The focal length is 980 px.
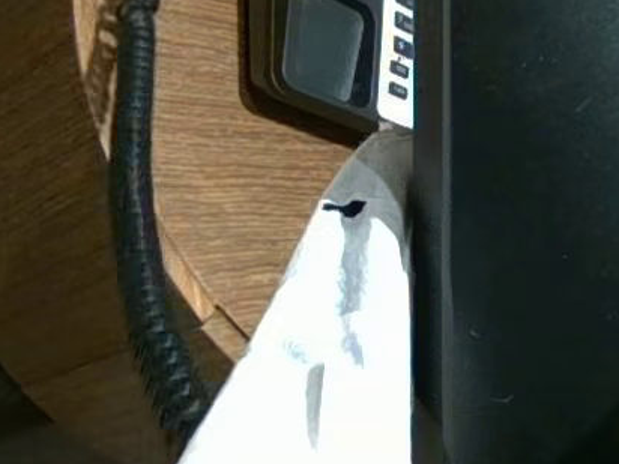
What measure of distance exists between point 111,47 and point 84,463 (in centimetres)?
69.6

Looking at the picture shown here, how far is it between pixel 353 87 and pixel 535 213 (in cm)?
42.5

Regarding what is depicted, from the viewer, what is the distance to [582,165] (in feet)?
0.356

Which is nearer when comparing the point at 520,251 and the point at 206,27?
the point at 520,251

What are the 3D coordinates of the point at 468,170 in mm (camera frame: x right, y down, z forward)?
(19, -7, 110)

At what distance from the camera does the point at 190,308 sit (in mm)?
435

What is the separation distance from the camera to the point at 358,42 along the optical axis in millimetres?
534

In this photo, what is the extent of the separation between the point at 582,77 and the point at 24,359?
0.462 meters

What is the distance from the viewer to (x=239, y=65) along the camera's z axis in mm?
509

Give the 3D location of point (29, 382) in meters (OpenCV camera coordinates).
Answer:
(-0.139, 0.077, 0.538)

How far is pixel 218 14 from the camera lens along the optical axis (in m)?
0.508

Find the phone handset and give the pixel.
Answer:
(576, 113)

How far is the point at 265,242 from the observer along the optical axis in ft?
1.605

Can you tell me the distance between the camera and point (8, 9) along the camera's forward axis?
47.7cm

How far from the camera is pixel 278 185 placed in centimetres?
50.7

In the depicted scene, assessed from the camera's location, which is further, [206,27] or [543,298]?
[206,27]
